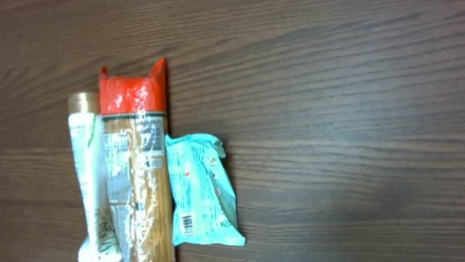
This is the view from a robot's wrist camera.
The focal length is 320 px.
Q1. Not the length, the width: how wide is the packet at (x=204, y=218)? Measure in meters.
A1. approximately 0.068 meters

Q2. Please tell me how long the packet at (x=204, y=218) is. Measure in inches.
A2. approximately 4.8 inches

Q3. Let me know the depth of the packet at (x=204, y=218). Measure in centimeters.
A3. approximately 35.6 centimeters

